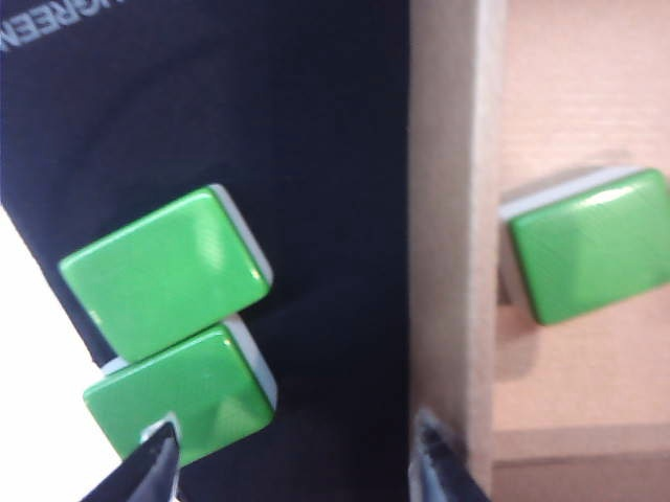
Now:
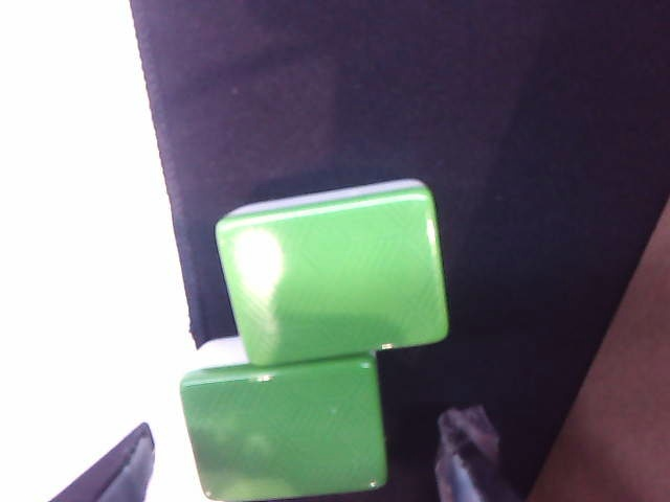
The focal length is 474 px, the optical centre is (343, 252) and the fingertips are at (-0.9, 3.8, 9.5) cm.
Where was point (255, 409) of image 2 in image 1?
[146, 395]
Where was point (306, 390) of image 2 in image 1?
[178, 367]
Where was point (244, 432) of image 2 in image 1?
[144, 417]
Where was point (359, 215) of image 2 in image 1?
[161, 223]
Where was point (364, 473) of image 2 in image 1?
[251, 417]
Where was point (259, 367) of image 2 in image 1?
[136, 363]
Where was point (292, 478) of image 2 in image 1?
[197, 441]
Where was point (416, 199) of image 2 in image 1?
[200, 198]
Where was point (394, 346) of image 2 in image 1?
[233, 311]
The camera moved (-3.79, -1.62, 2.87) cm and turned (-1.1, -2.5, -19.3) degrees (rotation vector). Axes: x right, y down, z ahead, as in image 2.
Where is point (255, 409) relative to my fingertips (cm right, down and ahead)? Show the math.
Same point in image 1: (146, 395)
Lens distortion: small
Corrected for the turn = (146, 395) rotated by (1.1, 2.5, 19.3) degrees = (137, 315)
Shift in x = 137 - 255 = -118 px
Pixels from centre = 137 - 343 = -206 px
Depth = (focal length * move right - pixels from centre * move ahead) / shift = (474 * (-3.79) - (-206) * 2.87) / (-118) = (-1796.46 - (-591.22)) / (-118) = -1205.24 / (-118) = 10.2 cm
Right of the camera = (x - centre x) * depth / focal length = (255 - 343) * 10.2 / 474 = -1.9 cm
Down from the camera = (y - centre y) * depth / focal length = (409 - 252) * 10.2 / 474 = 3.4 cm
Offset = (right, down, depth) - fingertips = (-1.9, 3.4, 10.2) - (-0.9, 3.8, 9.5) = (-1.0, -0.4, 0.7) cm
Between the fingers? maybe
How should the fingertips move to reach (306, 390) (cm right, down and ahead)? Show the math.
Same point in image 1: (178, 367)
Lens distortion: small
Corrected for the turn = (178, 367) rotated by (1.1, 2.5, 19.3) degrees = (174, 300)
Shift in x = 174 - 306 = -132 px
Pixels from centre = 174 - 343 = -169 px
Depth = (focal length * move right - pixels from centre * move ahead) / shift = (474 * (-3.79) - (-169) * 2.87) / (-132) = (-1796.46 - (-485.03)) / (-132) = -1311.43 / (-132) = 9.9 cm
Right of the camera = (x - centre x) * depth / focal length = (306 - 343) * 9.9 / 474 = -0.8 cm
Down from the camera = (y - centre y) * depth / focal length = (390 - 252) * 9.9 / 474 = 2.9 cm
Offset = (right, down, depth) - fingertips = (-0.8, 2.9, 9.9) - (-0.9, 3.8, 9.5) = (0.1, -0.9, 0.4) cm
Between the fingers? maybe
